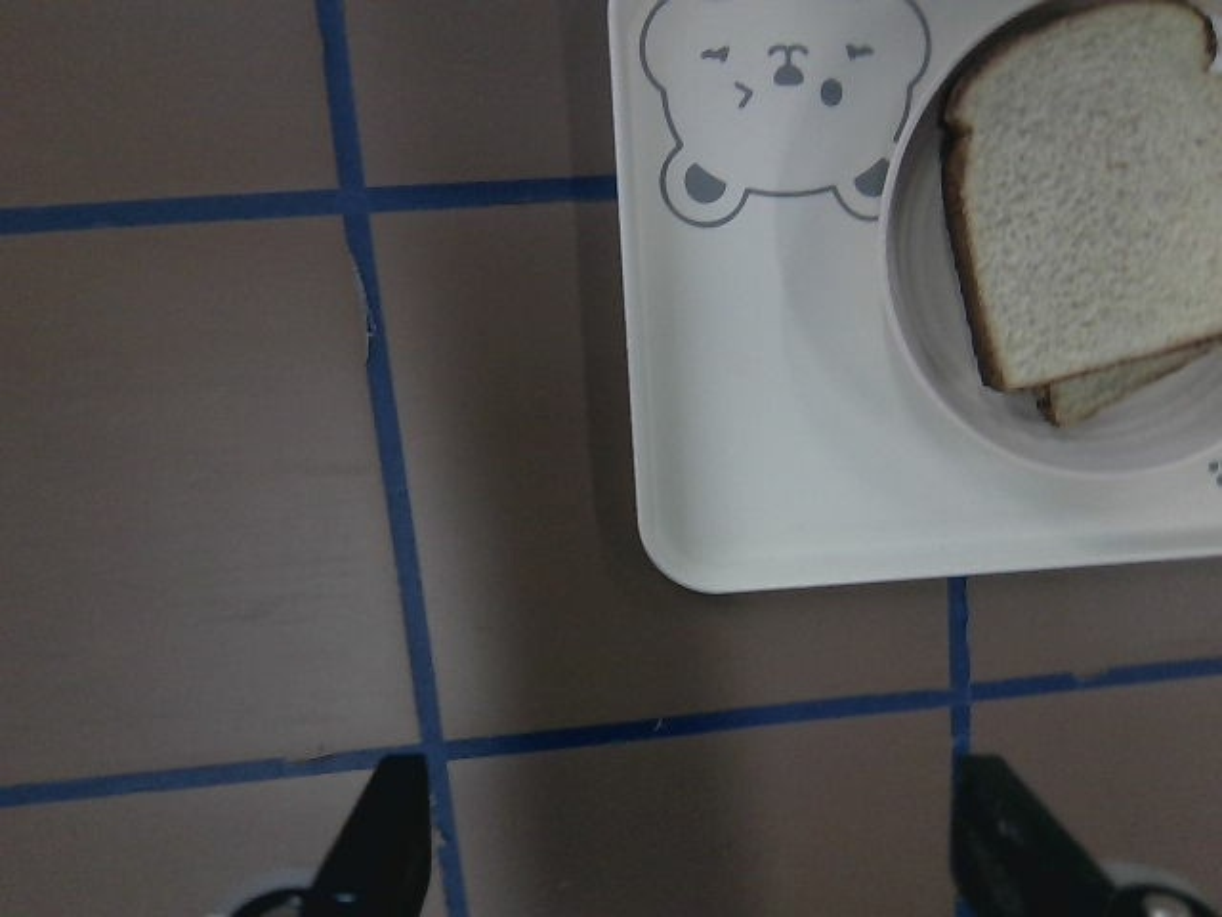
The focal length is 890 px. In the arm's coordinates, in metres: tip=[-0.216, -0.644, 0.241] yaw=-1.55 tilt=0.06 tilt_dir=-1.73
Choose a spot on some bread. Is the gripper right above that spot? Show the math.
Bread: at (1089, 230)
Spot straight below the gripper: (617, 528)
Error right in the picture ≈ 0.192 m
Error up in the picture ≈ 0.121 m
Picture right, in the arm's axes = (cos(yaw), sin(yaw)) = (cos(-1.55), sin(-1.55)) = (0.021, -1.000)
Picture up, in the arm's axes = (-sin(yaw), cos(yaw)) = (1.000, 0.021)
Move = error right × picture right + error up × picture up = 0.192 × (0.021, -1.000) + 0.121 × (1.000, 0.021) = (0.125, -0.189) m
Goal = tip + move = (-0.216, -0.644) + (0.125, -0.189) = (-0.091, -0.833) m
Length of the move = √(0.125² + (-0.189)²) = 0.227 m
Lined up (within 0.02 m)? 0.227 ≥ 0.02, so no
